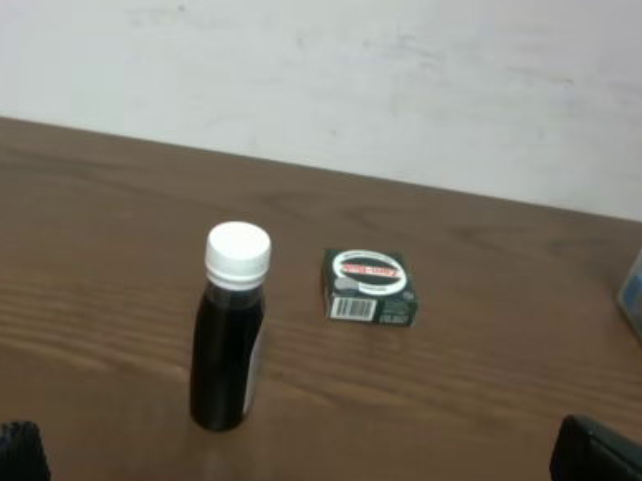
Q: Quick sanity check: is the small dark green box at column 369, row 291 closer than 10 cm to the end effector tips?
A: Nope.
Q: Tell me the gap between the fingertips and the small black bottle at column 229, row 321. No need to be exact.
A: 6 in.
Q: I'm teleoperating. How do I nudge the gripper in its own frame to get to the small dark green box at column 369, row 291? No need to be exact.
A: Right by 2 in; down by 5 in; forward by 10 in.
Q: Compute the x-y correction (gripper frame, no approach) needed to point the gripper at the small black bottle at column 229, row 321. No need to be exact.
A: Left by 1 in; down by 3 in.
